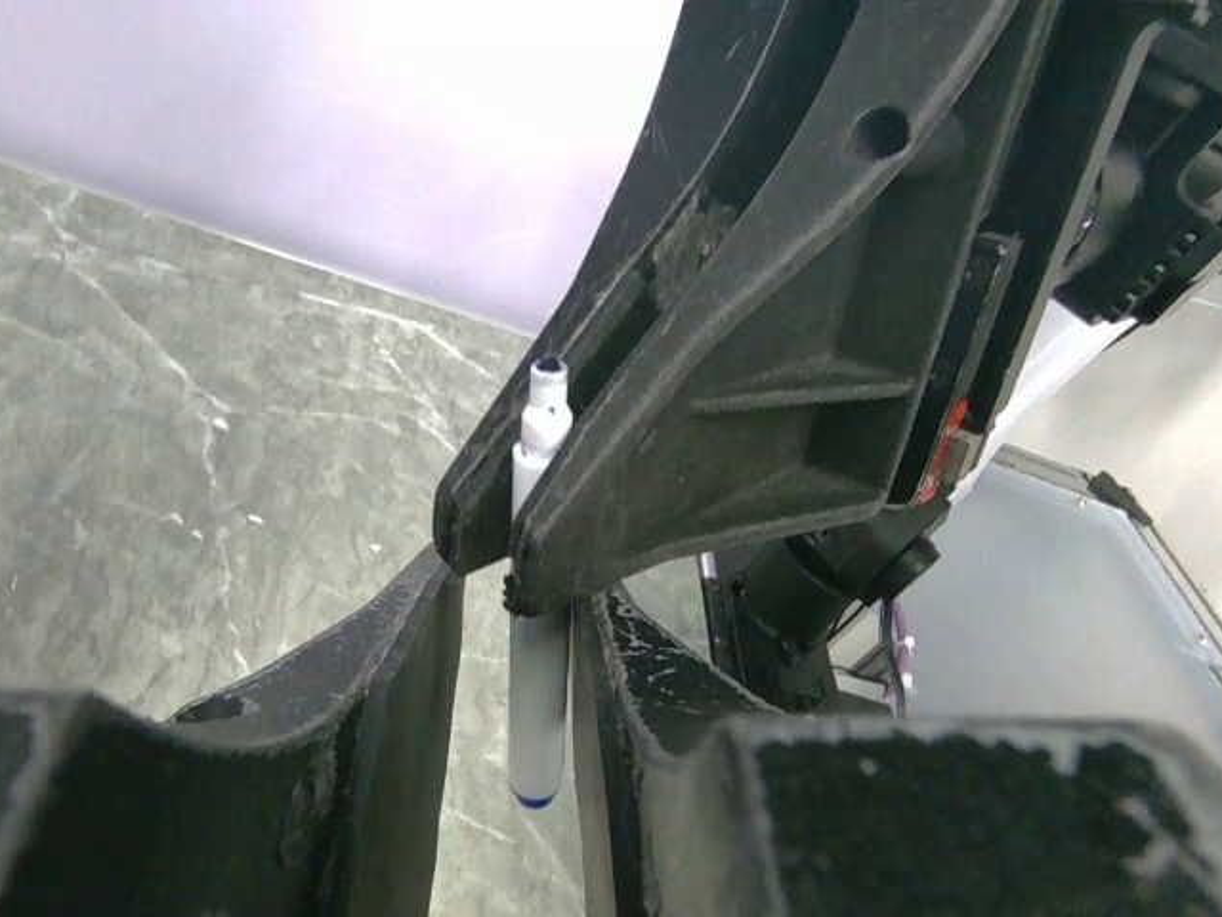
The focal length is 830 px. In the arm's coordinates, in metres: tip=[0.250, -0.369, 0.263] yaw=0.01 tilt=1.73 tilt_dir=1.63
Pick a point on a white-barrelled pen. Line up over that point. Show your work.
White-barrelled pen: pixel (537, 654)
Where the gripper would land: (516, 560)
Offset right in the image ≈ 0.002 m
Offset up in the image ≈ -0.025 m
Image right, in the arm's axes = (cos(yaw), sin(yaw)) = (cos(0.01), sin(0.01)) = (1.000, 0.010)
Image up, in the arm's axes = (-sin(yaw), cos(yaw)) = (-0.010, 1.000)
Move = offset right × image right + offset up × image up = 0.002 × (1.000, 0.010) + (-0.025) × (-0.010, 1.000) = (0.002, -0.025) m
Goal = tip + move = (0.250, -0.369) + (0.002, -0.025) = (0.252, -0.394) m
Distance to move = √(0.002² + (-0.025)²) = 0.025 m
Lined up to begin with (within 0.02 m)? 0.025 ≥ 0.02, so no
